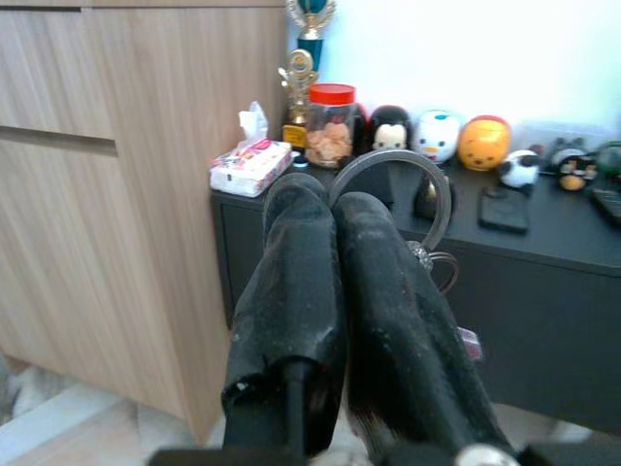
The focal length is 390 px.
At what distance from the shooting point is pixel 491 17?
2.643ft

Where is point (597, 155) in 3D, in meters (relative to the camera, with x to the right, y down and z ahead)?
(0.624, -0.157, 0.847)

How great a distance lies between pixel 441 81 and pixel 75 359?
1023 millimetres

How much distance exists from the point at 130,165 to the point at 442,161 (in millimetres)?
635

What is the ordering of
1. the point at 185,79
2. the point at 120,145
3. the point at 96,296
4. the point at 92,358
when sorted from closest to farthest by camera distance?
the point at 120,145 < the point at 185,79 < the point at 96,296 < the point at 92,358

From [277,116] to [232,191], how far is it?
317mm

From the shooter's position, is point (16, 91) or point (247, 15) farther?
point (247, 15)

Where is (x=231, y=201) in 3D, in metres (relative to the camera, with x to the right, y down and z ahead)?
(-0.142, -0.050, 0.721)

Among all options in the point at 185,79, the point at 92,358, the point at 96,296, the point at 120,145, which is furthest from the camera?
the point at 92,358

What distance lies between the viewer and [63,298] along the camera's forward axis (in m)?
0.755

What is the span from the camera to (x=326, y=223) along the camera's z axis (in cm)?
7.5

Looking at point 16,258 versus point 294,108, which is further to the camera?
point 294,108

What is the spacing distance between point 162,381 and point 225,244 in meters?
0.304

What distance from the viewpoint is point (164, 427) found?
926 millimetres

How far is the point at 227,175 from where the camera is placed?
0.706 m

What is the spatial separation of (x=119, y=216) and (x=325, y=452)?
1.923 ft

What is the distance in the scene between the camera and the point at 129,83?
0.517 meters

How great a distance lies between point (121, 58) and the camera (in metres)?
0.498

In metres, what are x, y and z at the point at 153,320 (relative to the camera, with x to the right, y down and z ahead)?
(-0.274, 0.162, 0.692)

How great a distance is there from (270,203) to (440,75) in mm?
910

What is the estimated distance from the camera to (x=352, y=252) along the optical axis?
0.070 meters

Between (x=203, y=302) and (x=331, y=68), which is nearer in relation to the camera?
(x=203, y=302)

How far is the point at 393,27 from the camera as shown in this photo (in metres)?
0.866
